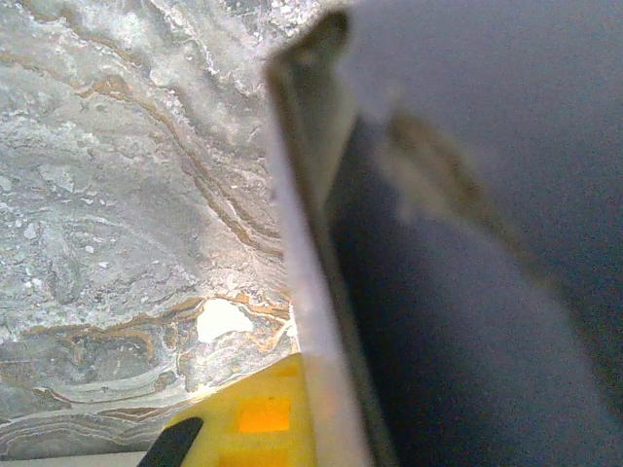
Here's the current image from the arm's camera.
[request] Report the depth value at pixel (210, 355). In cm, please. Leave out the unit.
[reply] 15.5
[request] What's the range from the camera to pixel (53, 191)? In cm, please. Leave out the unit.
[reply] 12.4
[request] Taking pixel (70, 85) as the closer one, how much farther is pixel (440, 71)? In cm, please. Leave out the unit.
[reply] 2.7
